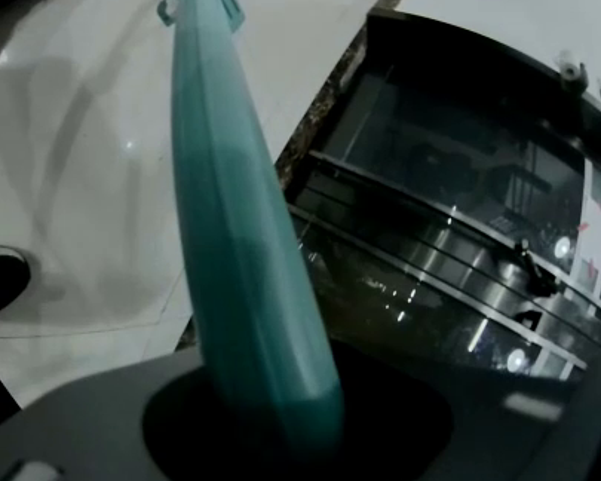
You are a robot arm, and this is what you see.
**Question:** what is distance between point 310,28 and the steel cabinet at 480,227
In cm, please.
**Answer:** 85.1 centimeters.

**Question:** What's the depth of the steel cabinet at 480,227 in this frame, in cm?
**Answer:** 65.5 centimeters.

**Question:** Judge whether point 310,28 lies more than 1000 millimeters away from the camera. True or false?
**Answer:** False.

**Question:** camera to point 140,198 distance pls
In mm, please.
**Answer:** 387 millimeters.

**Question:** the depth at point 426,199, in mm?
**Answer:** 719 millimeters.

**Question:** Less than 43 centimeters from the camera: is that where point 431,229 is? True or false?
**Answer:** False.

